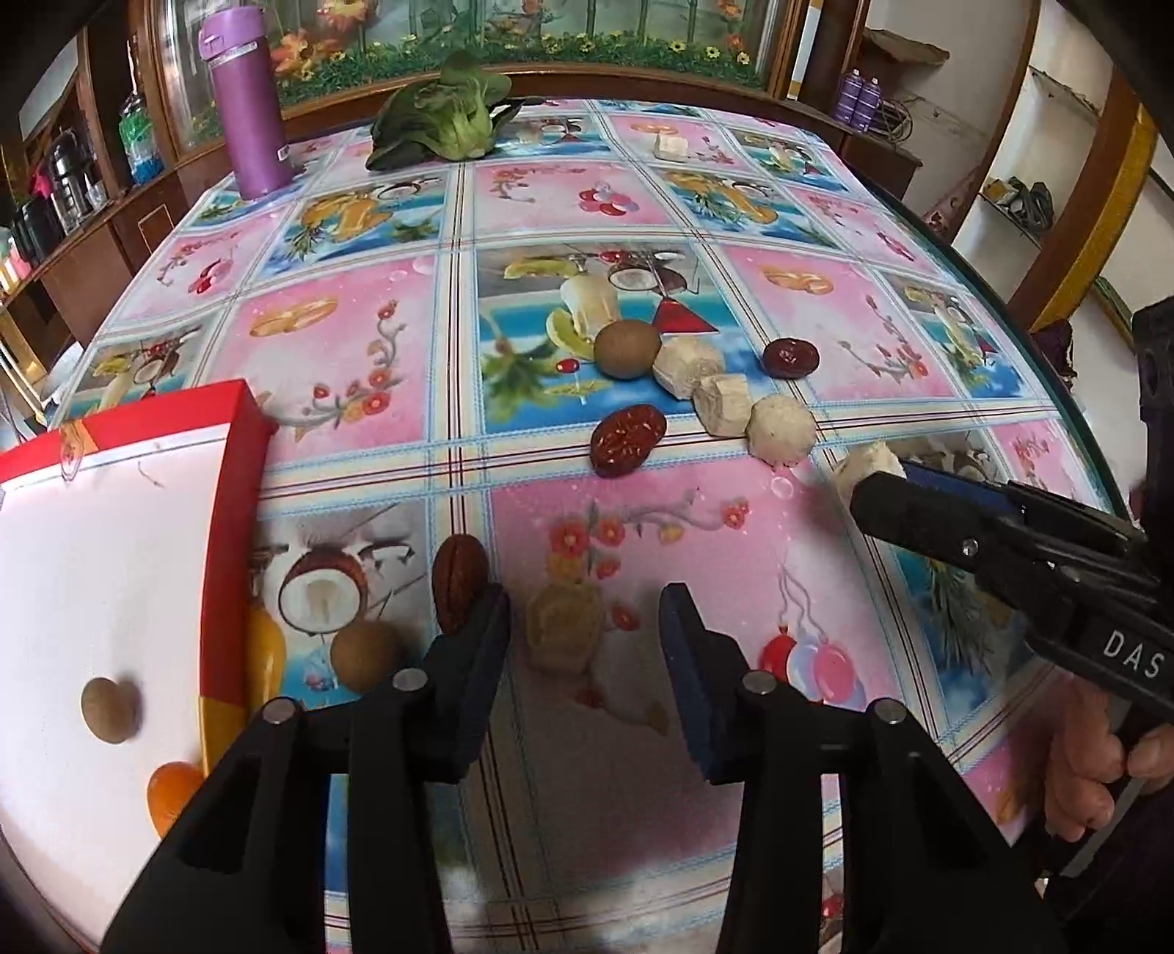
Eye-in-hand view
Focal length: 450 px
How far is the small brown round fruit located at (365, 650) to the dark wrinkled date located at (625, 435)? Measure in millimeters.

about 100 millimeters

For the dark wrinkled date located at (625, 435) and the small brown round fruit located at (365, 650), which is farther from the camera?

the dark wrinkled date

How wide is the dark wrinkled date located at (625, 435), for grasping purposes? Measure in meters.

about 0.019 meters

